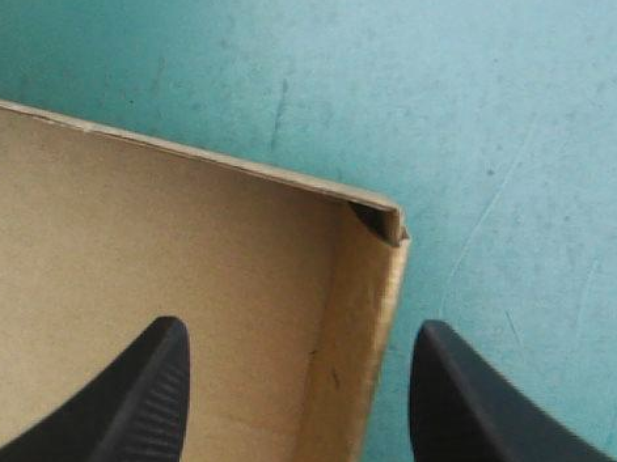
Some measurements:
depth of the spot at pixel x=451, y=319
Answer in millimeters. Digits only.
235
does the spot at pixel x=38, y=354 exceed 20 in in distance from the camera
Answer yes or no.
no
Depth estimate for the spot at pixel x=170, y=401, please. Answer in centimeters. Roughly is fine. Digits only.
11
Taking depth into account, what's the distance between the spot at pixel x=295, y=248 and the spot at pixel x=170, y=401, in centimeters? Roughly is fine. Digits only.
13
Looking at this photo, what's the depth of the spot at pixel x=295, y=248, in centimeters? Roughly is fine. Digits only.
23
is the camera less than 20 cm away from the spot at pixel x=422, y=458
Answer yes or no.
yes
